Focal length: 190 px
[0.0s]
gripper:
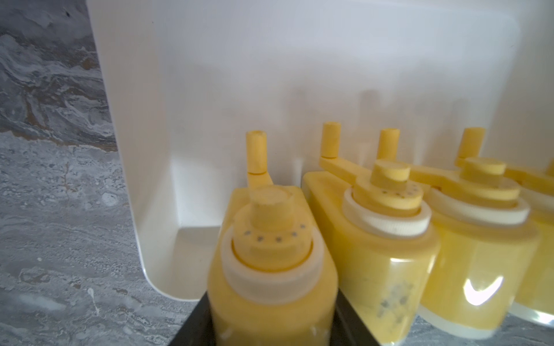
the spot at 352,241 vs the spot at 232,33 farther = the spot at 232,33
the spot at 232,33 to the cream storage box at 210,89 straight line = 3.4 cm
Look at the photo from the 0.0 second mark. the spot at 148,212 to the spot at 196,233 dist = 4.8 cm
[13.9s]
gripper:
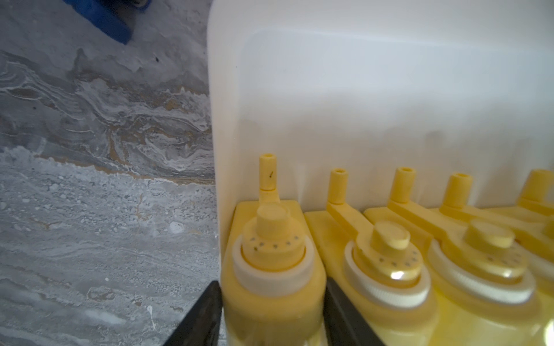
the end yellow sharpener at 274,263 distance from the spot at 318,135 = 8.8 cm
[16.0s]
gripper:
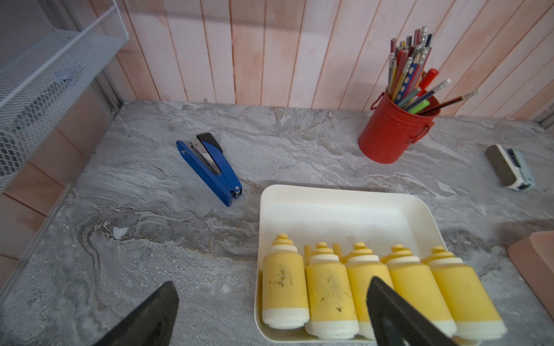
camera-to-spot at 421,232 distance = 31.2 cm
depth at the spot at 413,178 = 39.2 cm
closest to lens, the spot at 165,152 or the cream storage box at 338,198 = the cream storage box at 338,198
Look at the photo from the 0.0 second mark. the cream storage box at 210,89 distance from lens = 12.5 cm
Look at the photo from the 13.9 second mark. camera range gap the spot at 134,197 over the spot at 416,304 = 6.1 cm
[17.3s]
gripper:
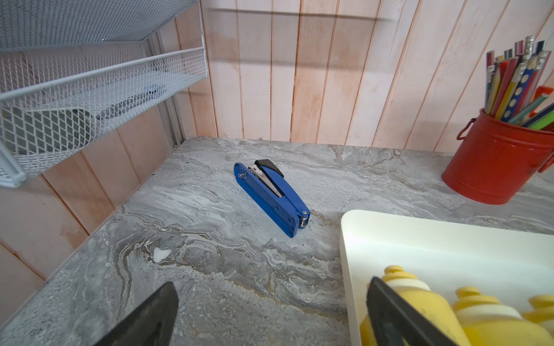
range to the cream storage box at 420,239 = 23.4 cm
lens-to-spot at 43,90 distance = 12.7 cm
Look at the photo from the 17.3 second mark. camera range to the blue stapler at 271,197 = 26.4 cm
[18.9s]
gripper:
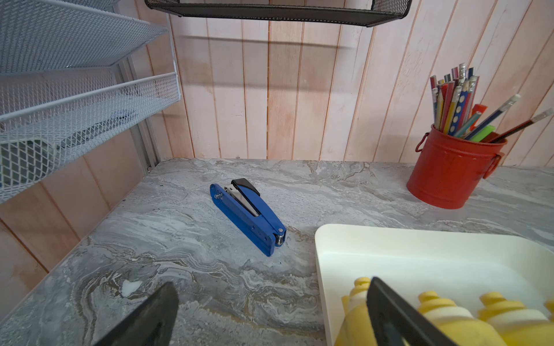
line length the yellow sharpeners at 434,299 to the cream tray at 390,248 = 11.0 cm
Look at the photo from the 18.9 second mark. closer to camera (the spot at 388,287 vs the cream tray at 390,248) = the spot at 388,287
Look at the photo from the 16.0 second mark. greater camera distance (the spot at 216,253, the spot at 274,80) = the spot at 274,80
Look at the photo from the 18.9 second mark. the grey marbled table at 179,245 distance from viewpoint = 26.3 cm
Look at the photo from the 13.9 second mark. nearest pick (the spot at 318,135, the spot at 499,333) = the spot at 499,333
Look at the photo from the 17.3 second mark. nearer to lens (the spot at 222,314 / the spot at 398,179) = the spot at 222,314
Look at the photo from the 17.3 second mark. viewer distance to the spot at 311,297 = 19.8 cm
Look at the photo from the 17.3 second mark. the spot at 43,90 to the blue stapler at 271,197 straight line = 21.7 cm
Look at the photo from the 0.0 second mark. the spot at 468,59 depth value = 13.8 cm
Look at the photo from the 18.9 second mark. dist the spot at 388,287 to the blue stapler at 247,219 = 19.8 cm
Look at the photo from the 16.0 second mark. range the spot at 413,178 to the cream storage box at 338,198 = 19.1 cm
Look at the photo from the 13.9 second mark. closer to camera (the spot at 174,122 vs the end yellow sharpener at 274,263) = the end yellow sharpener at 274,263
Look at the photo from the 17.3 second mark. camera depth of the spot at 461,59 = 37.2 cm
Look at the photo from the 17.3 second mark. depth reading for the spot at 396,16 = 35.1 cm
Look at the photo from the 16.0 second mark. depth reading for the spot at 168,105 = 44.8 cm
